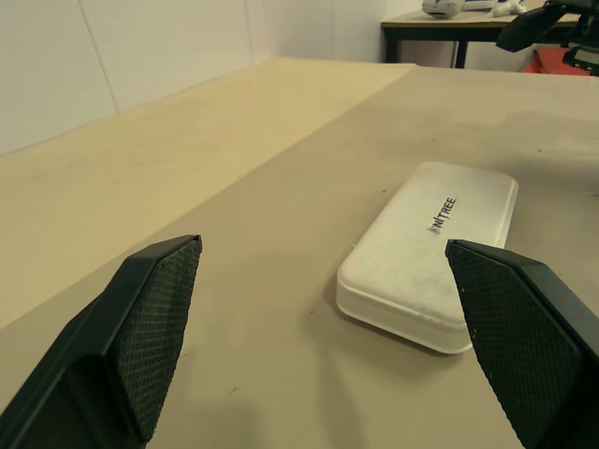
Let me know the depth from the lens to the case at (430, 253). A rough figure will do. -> 22 centimeters
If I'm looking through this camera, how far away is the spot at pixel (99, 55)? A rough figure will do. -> 59 centimeters
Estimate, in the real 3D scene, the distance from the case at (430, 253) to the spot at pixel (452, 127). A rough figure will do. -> 31 centimeters
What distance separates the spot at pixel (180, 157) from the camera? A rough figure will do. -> 46 centimeters
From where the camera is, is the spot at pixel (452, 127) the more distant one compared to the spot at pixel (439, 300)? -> Yes
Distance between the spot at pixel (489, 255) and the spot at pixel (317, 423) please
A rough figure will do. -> 13 centimeters
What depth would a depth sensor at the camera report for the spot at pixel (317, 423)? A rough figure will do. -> 18 centimeters
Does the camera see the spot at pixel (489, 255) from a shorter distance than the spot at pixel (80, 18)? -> Yes
